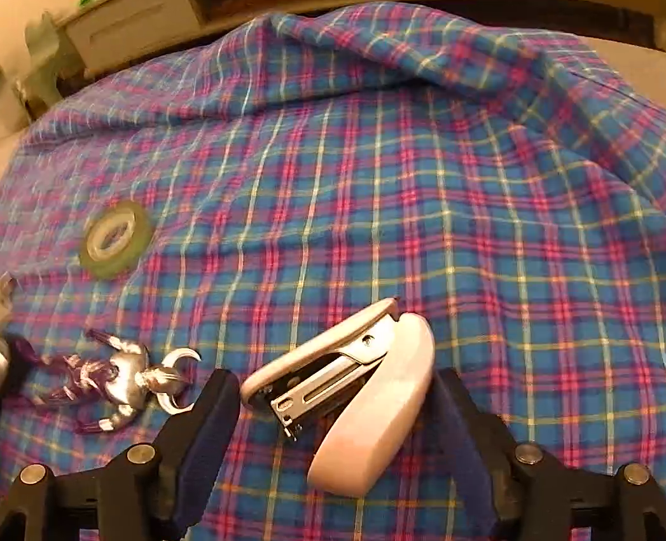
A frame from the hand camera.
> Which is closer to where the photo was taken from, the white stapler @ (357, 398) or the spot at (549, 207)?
The white stapler @ (357, 398).
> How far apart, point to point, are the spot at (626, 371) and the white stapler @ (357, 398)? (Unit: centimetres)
10.2 cm.
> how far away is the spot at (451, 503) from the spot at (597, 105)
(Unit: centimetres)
16.9 cm.
